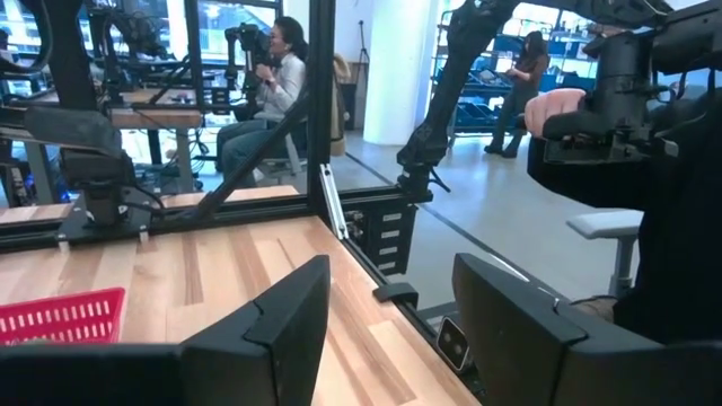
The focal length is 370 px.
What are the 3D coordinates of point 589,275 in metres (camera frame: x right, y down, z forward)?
(1.389, 0.426, 2.226)

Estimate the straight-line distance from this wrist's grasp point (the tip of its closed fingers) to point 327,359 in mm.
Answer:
326

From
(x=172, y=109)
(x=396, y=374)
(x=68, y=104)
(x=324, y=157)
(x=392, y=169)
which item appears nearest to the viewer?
(x=396, y=374)

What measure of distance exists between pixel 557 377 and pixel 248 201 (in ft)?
2.375

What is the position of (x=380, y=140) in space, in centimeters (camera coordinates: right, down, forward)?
(20.7, -78.9, 436.8)

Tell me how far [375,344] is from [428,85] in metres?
4.451

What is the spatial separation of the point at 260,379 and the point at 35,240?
0.701 m

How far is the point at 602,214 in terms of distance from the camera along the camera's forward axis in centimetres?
100.4

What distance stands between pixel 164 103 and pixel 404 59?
2.838m

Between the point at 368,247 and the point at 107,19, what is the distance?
201.4 cm

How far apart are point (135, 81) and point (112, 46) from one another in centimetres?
20.6

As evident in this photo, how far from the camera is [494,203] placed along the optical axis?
10.819 feet

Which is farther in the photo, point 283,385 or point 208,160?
point 208,160

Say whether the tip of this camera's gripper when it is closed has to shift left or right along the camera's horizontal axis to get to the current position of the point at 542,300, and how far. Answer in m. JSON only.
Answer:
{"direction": "right", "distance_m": 0.026}

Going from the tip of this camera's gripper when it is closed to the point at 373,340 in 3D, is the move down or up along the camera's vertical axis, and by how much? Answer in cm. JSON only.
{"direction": "down", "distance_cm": 13.7}

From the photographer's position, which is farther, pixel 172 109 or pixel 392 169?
pixel 392 169

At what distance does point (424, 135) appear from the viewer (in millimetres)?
774

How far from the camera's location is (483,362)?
0.285 ft

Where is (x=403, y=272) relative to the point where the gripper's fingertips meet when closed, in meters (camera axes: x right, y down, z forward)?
(0.086, 0.140, 0.774)

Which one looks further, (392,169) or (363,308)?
(392,169)

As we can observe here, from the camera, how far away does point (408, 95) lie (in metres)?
4.216

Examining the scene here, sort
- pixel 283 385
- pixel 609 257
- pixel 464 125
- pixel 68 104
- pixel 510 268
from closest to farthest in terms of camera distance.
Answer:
pixel 283 385, pixel 68 104, pixel 510 268, pixel 609 257, pixel 464 125

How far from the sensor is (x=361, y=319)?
45.9 cm

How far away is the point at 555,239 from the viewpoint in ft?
8.769

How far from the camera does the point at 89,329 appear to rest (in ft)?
1.260

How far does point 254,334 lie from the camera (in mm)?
60

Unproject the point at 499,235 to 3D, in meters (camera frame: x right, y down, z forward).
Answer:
(1.003, 0.212, 2.694)
